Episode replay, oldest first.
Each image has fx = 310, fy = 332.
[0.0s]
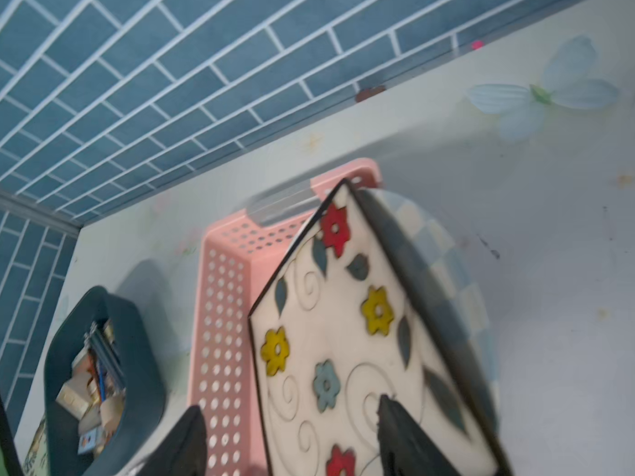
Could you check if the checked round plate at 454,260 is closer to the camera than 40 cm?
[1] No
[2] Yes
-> [2] Yes
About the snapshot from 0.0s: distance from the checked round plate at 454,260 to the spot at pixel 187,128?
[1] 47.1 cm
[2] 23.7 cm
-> [1] 47.1 cm
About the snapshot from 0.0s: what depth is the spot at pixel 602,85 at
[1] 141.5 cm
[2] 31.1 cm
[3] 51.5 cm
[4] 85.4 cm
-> [2] 31.1 cm
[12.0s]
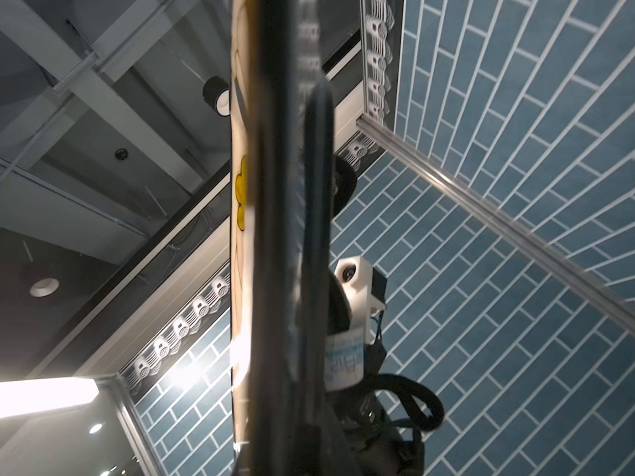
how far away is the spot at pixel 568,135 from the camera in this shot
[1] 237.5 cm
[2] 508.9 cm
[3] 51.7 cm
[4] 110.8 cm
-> [3] 51.7 cm
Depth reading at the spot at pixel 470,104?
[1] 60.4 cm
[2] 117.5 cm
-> [1] 60.4 cm
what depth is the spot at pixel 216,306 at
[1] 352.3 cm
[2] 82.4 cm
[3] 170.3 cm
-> [2] 82.4 cm
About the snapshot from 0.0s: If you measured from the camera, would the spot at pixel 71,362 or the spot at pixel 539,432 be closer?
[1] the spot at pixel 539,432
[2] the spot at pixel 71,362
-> [1] the spot at pixel 539,432
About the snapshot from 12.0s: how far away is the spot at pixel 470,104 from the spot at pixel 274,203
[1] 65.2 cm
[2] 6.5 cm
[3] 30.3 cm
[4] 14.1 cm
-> [1] 65.2 cm
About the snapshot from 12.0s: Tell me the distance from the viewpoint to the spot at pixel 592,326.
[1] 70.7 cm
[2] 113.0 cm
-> [1] 70.7 cm
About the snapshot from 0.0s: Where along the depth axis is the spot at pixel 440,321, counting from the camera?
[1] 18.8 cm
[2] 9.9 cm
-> [1] 18.8 cm
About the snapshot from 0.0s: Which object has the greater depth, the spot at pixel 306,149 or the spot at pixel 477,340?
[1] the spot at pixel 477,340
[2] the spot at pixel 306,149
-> [2] the spot at pixel 306,149
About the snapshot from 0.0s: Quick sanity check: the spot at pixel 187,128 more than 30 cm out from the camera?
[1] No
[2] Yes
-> [2] Yes
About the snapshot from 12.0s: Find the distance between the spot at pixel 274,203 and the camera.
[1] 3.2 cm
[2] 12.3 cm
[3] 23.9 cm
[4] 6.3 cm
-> [4] 6.3 cm
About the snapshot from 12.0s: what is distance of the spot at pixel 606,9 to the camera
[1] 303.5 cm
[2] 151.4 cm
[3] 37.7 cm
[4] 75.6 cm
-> [3] 37.7 cm
